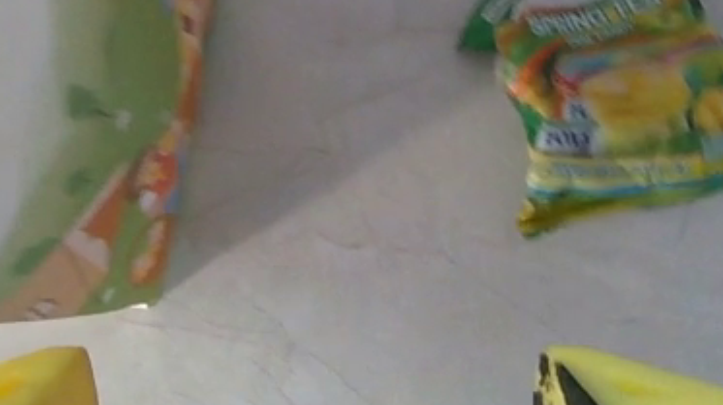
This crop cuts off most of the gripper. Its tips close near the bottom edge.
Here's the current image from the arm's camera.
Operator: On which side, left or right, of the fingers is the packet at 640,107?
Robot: right
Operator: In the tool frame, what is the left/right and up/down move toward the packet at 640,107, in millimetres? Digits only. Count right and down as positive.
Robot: [152, 84]
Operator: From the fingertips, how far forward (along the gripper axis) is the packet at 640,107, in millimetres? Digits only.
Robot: 242
